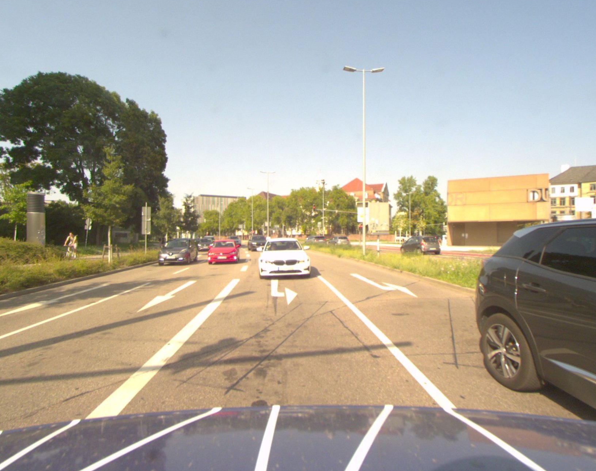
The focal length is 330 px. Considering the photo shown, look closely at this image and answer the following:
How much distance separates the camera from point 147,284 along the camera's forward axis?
38.8 feet

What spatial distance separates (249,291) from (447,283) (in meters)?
5.77

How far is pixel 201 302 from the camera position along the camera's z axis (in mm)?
8495

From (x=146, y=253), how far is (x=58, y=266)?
9.31 m

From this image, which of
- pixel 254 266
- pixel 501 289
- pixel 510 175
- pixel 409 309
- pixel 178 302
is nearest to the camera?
pixel 501 289

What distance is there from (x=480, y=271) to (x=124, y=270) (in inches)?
642

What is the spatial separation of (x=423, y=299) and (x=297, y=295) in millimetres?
3214

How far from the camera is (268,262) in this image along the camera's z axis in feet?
38.7

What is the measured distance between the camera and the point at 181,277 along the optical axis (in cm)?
1386

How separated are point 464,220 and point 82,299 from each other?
126ft

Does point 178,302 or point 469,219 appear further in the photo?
point 469,219

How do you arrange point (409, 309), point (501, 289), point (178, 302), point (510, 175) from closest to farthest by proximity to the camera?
point (501, 289)
point (409, 309)
point (178, 302)
point (510, 175)

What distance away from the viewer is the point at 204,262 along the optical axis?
22.3 m

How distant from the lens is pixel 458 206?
126 ft

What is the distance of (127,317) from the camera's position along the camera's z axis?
697cm

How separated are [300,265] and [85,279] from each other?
352 inches

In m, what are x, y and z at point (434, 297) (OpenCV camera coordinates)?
(3.41, 1.57, 8.66)

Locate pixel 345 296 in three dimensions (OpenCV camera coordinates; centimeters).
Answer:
(124, 163, 892)

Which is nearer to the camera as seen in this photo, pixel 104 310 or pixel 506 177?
pixel 104 310

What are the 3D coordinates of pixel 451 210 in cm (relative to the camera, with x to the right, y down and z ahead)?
(1711, -276, 3882)

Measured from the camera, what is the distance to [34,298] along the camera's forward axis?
9466 mm

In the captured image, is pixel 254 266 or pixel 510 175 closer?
pixel 254 266

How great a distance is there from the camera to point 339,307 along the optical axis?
302 inches
